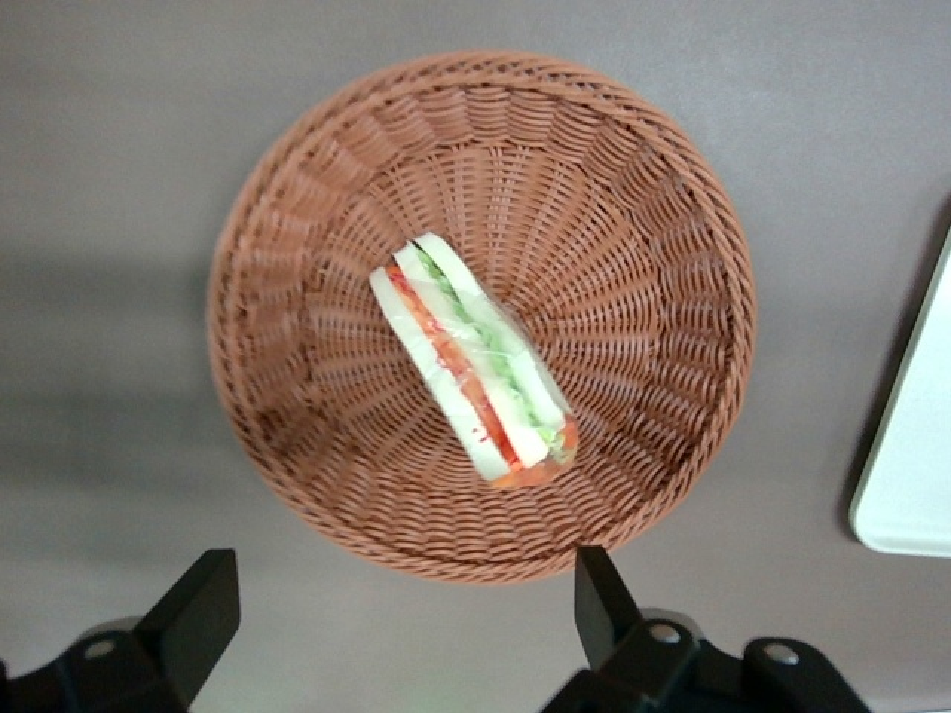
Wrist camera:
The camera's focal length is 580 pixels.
Edge to edge, the basket seen at 299,431 spans 0.29 m.
The real width of the sandwich seen at 473,361 is roughly 0.05 m.
Along the camera's viewing axis, the tray seen at 910,476 is 0.40 m out.
In this image, the depth of the basket seen at 299,431 is roughly 0.34 m.
